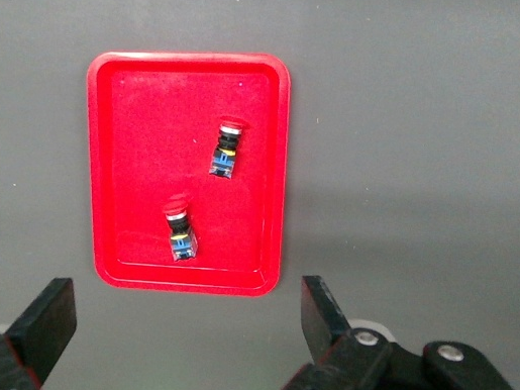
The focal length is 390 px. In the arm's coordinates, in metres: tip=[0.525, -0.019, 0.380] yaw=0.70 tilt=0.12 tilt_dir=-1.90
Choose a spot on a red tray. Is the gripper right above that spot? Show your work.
Red tray: pixel (158, 105)
Going straight down, the gripper lands at: (233, 161)
Gap right in the picture ≈ -0.106 m
Gap up in the picture ≈ 0.075 m
Picture right, in the arm's axes = (cos(yaw), sin(yaw)) = (cos(0.70), sin(0.70)) = (0.765, 0.644)
Picture up, in the arm's axes = (-sin(yaw), cos(yaw)) = (-0.644, 0.765)
Move = gap right × picture right + gap up × picture up = -0.106 × (0.765, 0.644) + 0.075 × (-0.644, 0.765) = (-0.129, -0.011) m
New position = tip + move = (0.525, -0.019) + (-0.129, -0.011) = (0.396, -0.030) m
Distance to move = √((-0.129)² + (-0.011)²) = 0.129 m
Lined up (within 0.02 m)? 0.129 ≥ 0.02, so no
